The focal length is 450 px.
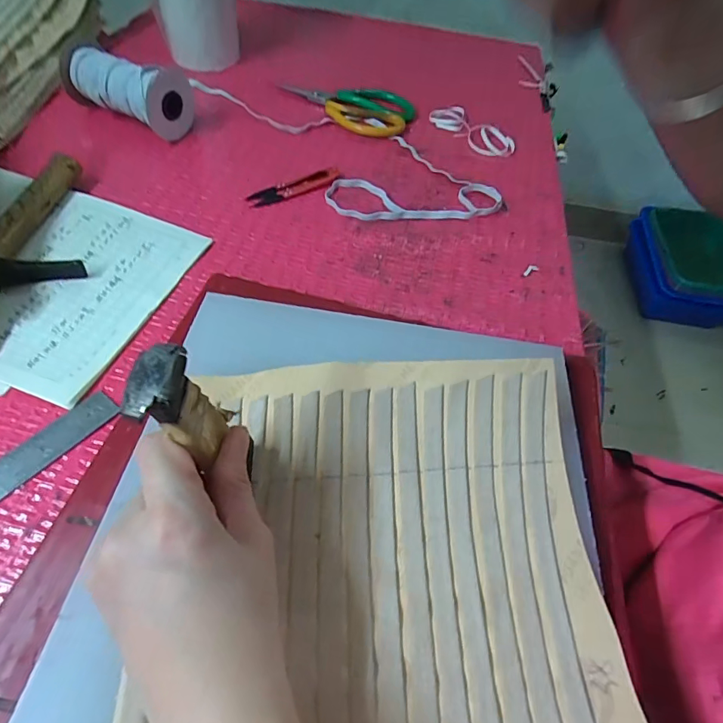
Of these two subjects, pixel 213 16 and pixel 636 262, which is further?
pixel 636 262

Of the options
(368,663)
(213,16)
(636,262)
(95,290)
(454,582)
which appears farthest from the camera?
(636,262)

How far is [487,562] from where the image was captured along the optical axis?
229mm

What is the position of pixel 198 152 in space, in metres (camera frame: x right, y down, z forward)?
(-0.180, -0.231, 0.496)

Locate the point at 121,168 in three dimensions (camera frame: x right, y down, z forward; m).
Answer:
(-0.248, -0.200, 0.463)

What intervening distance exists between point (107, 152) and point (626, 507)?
0.64 metres

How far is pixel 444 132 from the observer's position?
1.779 ft

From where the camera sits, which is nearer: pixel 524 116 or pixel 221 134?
pixel 221 134

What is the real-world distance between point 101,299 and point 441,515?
0.31 m

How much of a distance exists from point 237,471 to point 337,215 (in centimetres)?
31.4

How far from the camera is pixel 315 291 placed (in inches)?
14.96

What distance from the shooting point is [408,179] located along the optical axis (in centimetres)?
47.9

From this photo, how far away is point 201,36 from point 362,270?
0.49 metres

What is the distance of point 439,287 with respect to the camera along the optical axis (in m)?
0.40

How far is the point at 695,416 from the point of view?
128.0cm

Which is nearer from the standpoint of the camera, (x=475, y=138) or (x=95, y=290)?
(x=95, y=290)

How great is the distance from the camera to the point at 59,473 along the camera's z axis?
0.907 ft

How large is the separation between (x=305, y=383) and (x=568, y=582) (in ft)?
0.58

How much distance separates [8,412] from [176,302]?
0.445ft

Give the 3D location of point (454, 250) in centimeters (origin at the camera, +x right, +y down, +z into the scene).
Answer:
(8.8, -10.5, 42.2)

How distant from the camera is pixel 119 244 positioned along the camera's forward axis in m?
0.39

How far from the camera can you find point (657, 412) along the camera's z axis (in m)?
1.28

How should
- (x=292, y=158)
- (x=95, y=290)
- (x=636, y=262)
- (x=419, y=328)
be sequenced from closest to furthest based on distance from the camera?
(x=419, y=328), (x=95, y=290), (x=292, y=158), (x=636, y=262)
